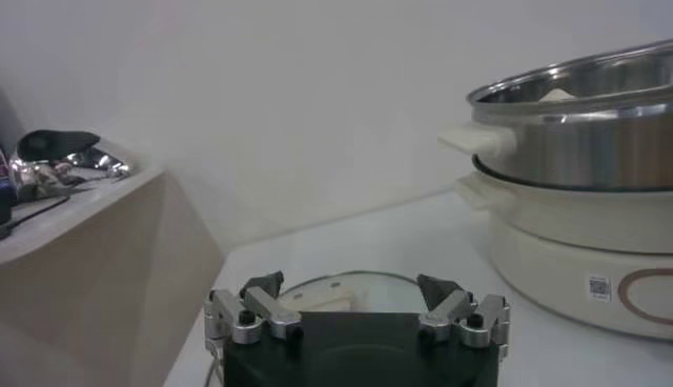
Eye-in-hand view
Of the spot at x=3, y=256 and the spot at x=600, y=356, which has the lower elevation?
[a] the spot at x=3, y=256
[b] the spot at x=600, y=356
[b] the spot at x=600, y=356
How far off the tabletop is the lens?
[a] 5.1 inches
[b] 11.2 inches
[b] 11.2 inches
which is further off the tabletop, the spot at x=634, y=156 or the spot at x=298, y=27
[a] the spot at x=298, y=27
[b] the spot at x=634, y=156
[a] the spot at x=298, y=27
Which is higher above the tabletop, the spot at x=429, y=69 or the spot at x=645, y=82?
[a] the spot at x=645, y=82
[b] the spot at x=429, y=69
[b] the spot at x=429, y=69
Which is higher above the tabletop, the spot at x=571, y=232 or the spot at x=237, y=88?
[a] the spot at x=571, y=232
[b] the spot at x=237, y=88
[b] the spot at x=237, y=88
